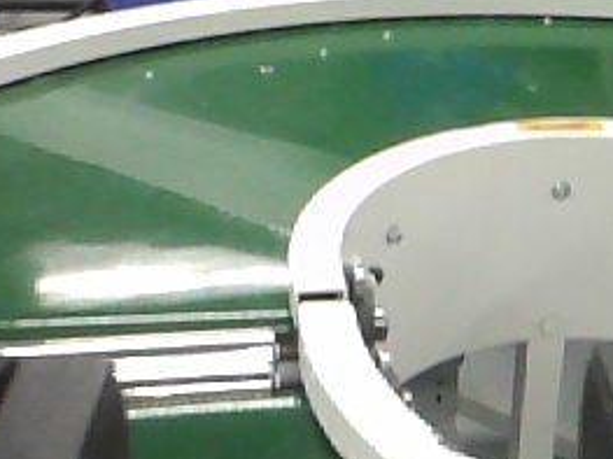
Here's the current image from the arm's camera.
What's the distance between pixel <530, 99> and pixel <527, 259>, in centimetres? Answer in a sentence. Measured in 3D, the distance from pixel <530, 99> to pixel <527, 259> is 24.8 cm.
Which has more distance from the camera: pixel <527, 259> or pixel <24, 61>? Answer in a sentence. Of pixel <24, 61> and pixel <527, 259>, the one with the larger depth is pixel <24, 61>.
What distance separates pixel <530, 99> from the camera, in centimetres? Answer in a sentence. Pixel <530, 99> is at a depth of 131.2 cm.
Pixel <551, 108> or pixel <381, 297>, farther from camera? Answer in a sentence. Between pixel <381, 297> and pixel <551, 108>, the one that lies farther from the camera is pixel <551, 108>.
